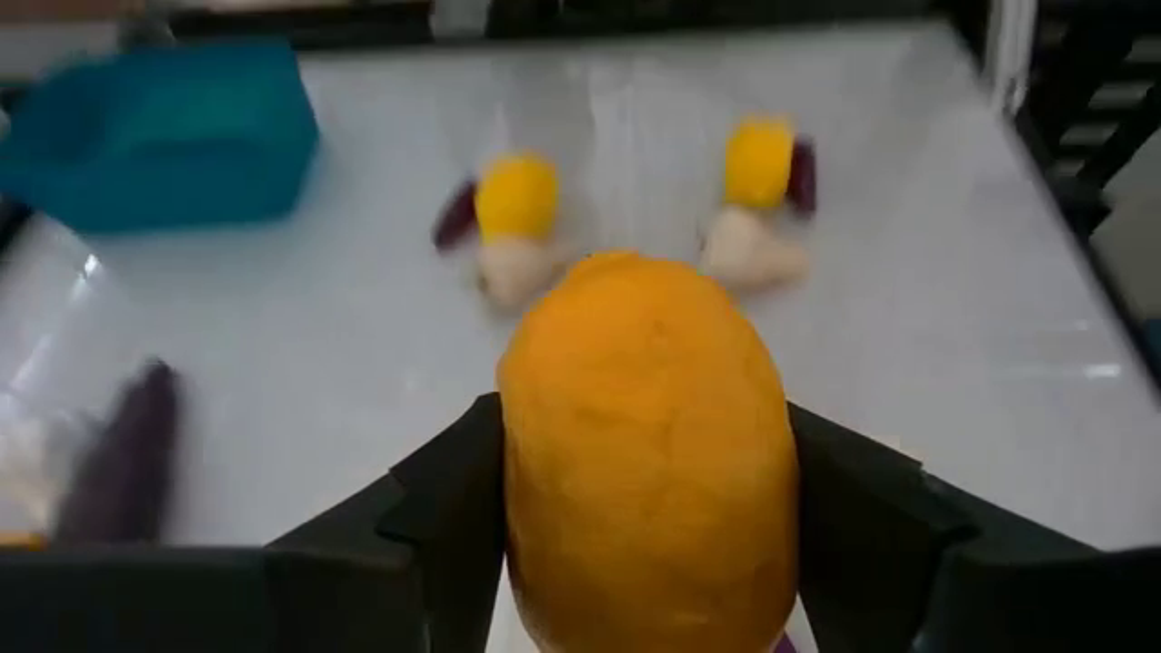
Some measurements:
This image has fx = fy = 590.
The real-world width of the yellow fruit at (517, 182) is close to 0.05 metres.
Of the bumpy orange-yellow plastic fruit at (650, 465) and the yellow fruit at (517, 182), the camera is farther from the yellow fruit.
